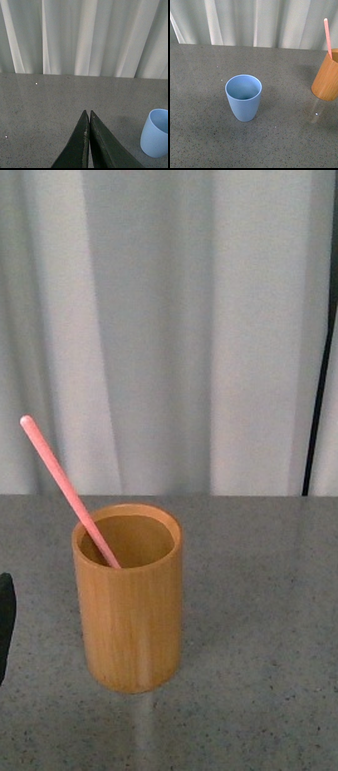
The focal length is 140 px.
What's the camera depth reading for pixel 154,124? Measured from the camera, pixel 154,124 is 14.0 inches away.
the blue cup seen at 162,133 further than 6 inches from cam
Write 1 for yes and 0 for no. 1
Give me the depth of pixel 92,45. The z-distance from the camera to pixel 92,45 is 22.5 inches.
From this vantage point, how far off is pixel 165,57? The distance from the camera to pixel 165,57 is 23.8 inches.
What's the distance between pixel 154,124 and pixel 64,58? The distance separating pixel 154,124 and pixel 64,58 is roughly 17.1 inches.
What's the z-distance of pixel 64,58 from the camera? From the viewpoint of this photo, pixel 64,58 is 24.6 inches away.
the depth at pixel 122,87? The distance from the camera to pixel 122,87 is 23.5 inches.
